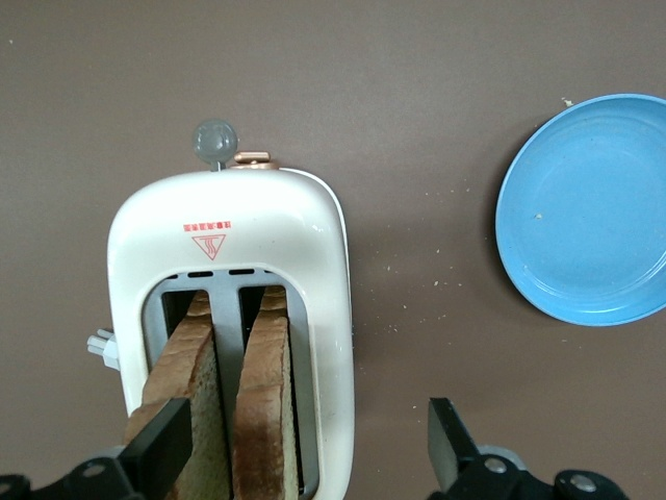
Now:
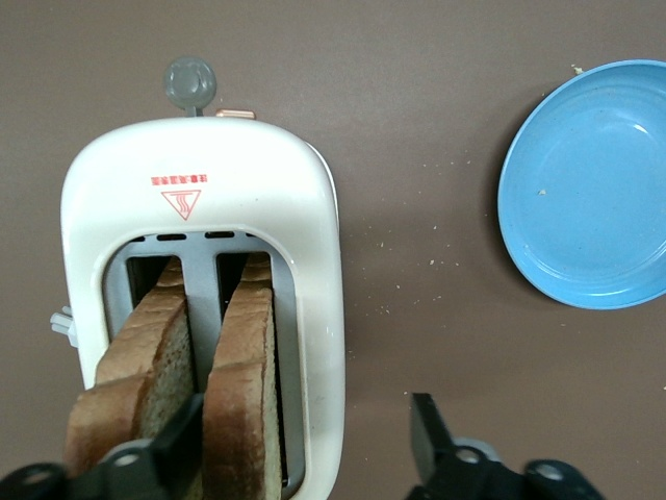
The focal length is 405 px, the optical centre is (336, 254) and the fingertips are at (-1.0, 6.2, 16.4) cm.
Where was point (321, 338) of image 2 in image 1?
[331, 360]
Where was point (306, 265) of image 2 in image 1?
[317, 296]
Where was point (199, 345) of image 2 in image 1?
[224, 367]
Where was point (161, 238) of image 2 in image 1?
[192, 275]
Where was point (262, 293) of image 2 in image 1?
[279, 322]
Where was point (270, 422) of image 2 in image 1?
[287, 435]
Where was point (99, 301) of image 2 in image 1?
[139, 330]
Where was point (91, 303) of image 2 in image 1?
[132, 332]
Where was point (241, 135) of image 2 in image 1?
[259, 186]
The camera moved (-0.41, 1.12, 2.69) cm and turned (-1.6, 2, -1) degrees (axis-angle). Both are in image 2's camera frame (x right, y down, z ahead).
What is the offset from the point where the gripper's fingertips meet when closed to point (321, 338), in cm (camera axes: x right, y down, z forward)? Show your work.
Match in image 1: (331, 360)
Lens distortion: small
Corrected for the turn = (331, 360) rotated by (1.6, -2, 1) degrees = (315, 348)
Disparity in y = 348 - 338 = 10 px
Pixels from centre = 348 - 254 = 94 px
Depth = (focal length * move down - pixels from centre * move ahead) / disparity = (405 * 1.12 - 94 * 2.69) / 10 = (453.6 - 252.86) / 10 = 200.74 / 10 = 20.1 cm
Right of the camera = (x - centre x) * depth / focal length = (321 - 336) * 20.1 / 405 = -0.7 cm
Down from the camera = (y - centre y) * depth / focal length = (338 - 254) * 20.1 / 405 = 4.2 cm
From the fingertips = (right, down, depth) - fingertips = (-0.7, 4.2, 20.1) - (-1.0, 6.2, 16.4) = (0.3, -2.0, 3.7) cm
Between the fingers? no
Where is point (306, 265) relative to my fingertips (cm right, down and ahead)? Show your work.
Match in image 1: (317, 296)
Lens distortion: small
Corrected for the turn = (317, 296) rotated by (1.6, -2, 1) degrees = (302, 284)
Disparity in y = 284 - 265 = 19 px
Pixels from centre = 284 - 254 = 30 px
Depth = (focal length * move down - pixels from centre * move ahead) / disparity = (405 * 1.12 - 30 * 2.69) / 19 = (453.6 - 80.7) / 19 = 372.9 / 19 = 19.6 cm
Right of the camera = (x - centre x) * depth / focal length = (306 - 336) * 19.6 / 405 = -1.5 cm
Down from the camera = (y - centre y) * depth / focal length = (265 - 254) * 19.6 / 405 = 0.5 cm
From the fingertips = (right, down, depth) - fingertips = (-1.5, 0.5, 19.6) - (-1.0, 6.2, 16.4) = (-0.5, -5.7, 3.2) cm
Between the fingers? no
